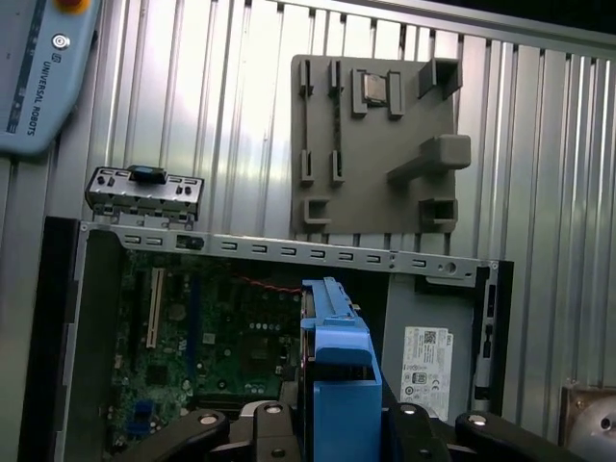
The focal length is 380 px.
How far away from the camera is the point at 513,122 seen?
1.649 feet

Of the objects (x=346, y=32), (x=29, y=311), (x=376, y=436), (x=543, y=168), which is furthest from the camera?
(x=543, y=168)

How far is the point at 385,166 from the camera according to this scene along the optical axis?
1.536 ft

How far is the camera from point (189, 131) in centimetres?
44.6

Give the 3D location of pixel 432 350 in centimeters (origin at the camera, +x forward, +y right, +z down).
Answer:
(31.5, 10.3, 9.5)

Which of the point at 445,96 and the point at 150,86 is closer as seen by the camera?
the point at 150,86

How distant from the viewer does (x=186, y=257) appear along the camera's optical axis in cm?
42.7

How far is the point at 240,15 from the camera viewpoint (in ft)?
1.50

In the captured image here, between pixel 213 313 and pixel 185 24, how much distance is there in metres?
0.34

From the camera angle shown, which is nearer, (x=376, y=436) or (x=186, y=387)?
(x=376, y=436)

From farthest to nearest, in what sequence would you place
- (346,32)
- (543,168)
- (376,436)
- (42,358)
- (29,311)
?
(543,168) > (346,32) > (29,311) > (42,358) > (376,436)

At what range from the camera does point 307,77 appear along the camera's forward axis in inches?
17.53

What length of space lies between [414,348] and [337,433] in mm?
219

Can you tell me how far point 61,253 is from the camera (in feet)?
0.86

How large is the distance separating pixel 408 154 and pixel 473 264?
208 millimetres

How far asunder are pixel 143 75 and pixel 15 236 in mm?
231

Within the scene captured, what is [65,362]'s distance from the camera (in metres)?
0.27

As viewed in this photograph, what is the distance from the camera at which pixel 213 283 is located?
0.43 metres

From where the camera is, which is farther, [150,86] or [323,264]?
[150,86]

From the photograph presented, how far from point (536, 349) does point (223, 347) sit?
15.81 inches

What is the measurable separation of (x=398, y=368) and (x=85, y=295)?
0.822 ft

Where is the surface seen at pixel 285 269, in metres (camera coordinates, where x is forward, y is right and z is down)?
(0.298, -0.018, 0.026)

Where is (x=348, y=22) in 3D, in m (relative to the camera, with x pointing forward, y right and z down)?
(0.476, 0.051, -0.269)
